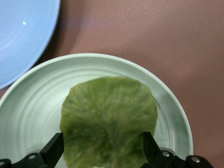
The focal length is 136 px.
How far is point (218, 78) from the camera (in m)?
0.141
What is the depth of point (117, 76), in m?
0.130
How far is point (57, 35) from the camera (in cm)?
13.6
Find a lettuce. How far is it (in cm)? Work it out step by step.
Pixel: (108, 122)
Opposite edges: (60, 122), (156, 122)
Size in the image = 156 − 60 = 96 px
True size ≈ 9.8 cm
Depth = focal length × true size / size in the image = 136 × 9.8 / 96 = 13.9 cm
